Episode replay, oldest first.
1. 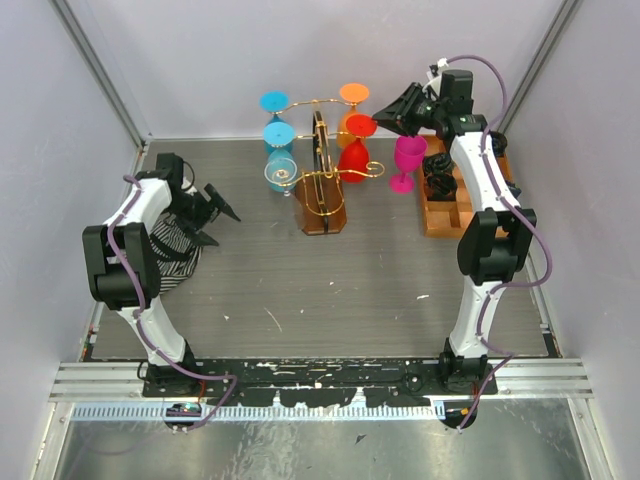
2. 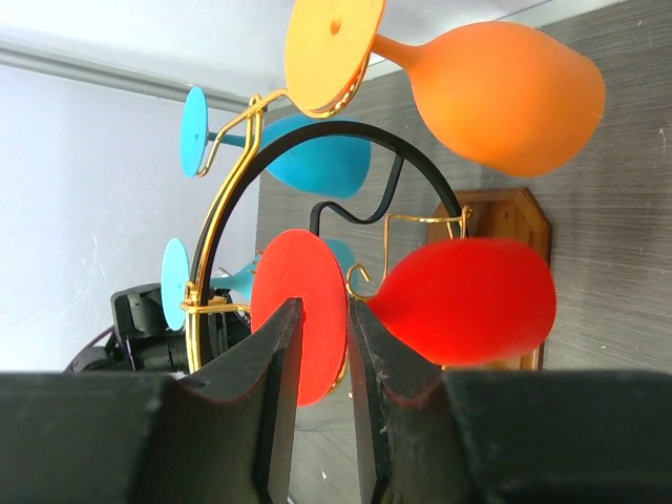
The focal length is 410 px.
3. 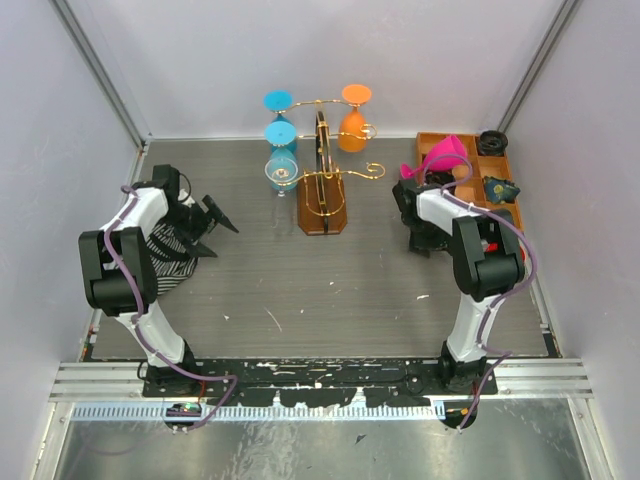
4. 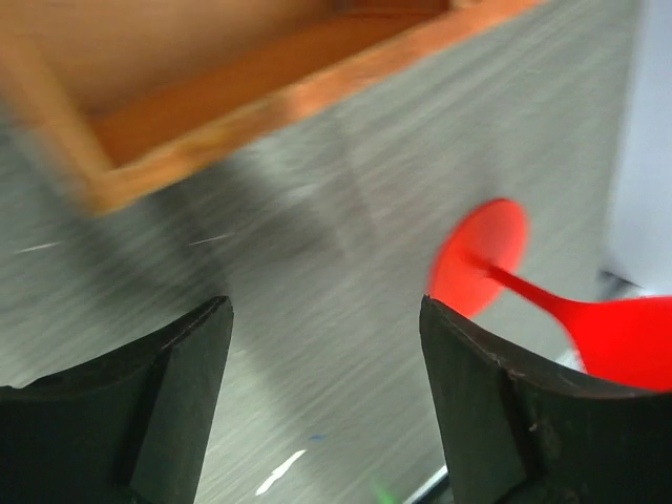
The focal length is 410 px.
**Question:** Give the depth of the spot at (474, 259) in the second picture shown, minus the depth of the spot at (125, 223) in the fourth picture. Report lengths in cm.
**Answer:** 10.4 cm

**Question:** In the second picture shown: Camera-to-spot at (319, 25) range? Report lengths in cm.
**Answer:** ~17.6 cm

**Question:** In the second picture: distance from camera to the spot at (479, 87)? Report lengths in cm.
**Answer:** ~19.8 cm

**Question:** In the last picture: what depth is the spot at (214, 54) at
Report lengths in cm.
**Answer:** ~11.2 cm

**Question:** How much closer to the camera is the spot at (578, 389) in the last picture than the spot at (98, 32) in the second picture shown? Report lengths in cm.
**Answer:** 48.4 cm

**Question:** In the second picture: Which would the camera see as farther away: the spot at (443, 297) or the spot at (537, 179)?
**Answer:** the spot at (537, 179)

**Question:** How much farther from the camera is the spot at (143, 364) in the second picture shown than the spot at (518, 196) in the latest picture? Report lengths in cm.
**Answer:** 31.3 cm

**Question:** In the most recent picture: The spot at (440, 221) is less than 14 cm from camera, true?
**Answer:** no

